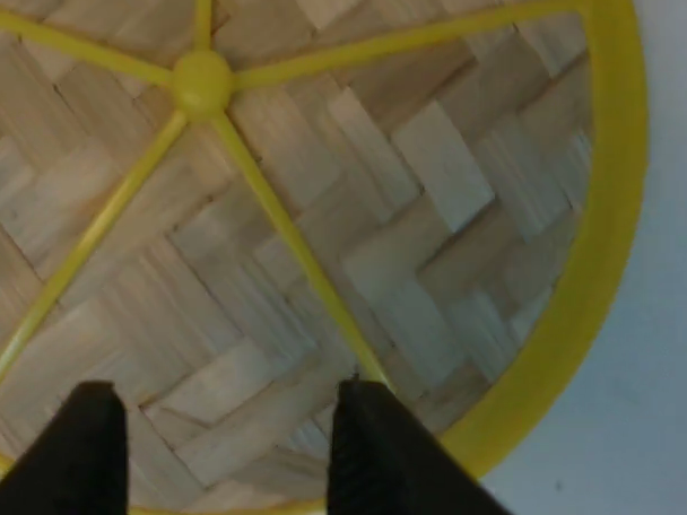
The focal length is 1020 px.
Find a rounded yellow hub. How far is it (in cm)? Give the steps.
Pixel: (202, 80)
Opposite edges: (203, 51), (203, 120)
Span in the image = 120 - 51 = 69 px
Real span ≈ 1.6 cm
Depth = focal length * real span / span in the image = 1020 * 1.6 / 69 = 23.7 cm
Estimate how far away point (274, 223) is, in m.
0.24
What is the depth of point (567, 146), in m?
0.26
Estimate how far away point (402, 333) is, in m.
0.25
